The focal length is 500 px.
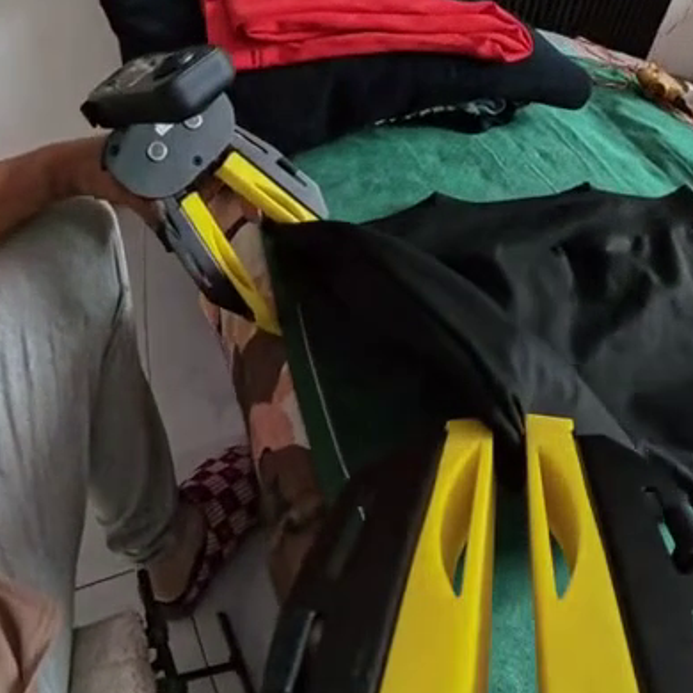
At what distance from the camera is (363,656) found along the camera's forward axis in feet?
0.209

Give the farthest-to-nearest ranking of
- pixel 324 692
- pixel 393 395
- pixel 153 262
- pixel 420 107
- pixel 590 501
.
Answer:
pixel 153 262 → pixel 420 107 → pixel 393 395 → pixel 590 501 → pixel 324 692

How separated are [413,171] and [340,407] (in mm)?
349

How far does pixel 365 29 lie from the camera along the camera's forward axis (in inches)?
19.95

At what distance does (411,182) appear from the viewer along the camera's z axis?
1.900ft

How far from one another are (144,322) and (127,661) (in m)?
0.775

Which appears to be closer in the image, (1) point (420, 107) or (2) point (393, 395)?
(2) point (393, 395)

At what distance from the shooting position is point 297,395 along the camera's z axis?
15.43 inches

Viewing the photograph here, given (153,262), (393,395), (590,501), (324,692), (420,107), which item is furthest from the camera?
(153,262)

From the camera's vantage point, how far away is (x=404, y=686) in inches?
2.31

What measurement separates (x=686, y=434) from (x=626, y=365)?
0.081 metres

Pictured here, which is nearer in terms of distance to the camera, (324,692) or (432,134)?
(324,692)

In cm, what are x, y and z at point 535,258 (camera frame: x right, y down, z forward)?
(17.8, -9.0, 46.2)

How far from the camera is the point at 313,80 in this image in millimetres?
524

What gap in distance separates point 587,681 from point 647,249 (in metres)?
0.549

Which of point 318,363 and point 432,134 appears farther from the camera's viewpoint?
point 432,134

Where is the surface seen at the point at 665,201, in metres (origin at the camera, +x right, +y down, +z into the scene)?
(0.404, -0.211, 0.562)

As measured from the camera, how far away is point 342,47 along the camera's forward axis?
510 millimetres

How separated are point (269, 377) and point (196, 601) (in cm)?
46.5

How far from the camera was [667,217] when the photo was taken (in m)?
0.530

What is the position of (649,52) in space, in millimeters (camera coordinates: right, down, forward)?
(749, -864, 1102)

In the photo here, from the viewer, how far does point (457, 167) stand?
60.6 cm

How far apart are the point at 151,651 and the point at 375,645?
20.26 inches
